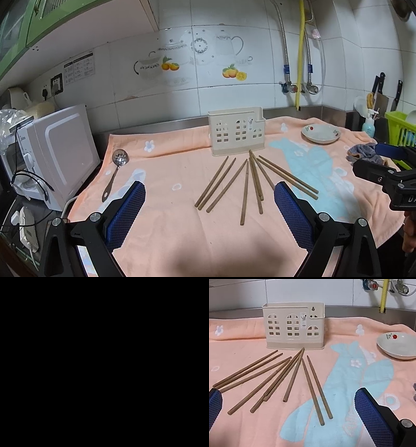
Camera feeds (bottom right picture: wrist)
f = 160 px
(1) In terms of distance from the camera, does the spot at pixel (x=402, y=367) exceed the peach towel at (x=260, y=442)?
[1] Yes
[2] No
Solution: [1]
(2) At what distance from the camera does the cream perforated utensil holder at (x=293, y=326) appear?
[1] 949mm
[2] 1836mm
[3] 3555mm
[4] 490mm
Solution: [4]
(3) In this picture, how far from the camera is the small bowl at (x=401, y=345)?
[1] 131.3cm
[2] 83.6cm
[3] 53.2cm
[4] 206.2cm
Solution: [3]
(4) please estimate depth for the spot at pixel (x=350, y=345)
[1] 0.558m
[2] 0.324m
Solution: [1]
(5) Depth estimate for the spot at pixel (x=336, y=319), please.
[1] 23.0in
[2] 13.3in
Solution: [1]
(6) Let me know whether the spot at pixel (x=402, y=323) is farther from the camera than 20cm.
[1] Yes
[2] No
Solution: [1]
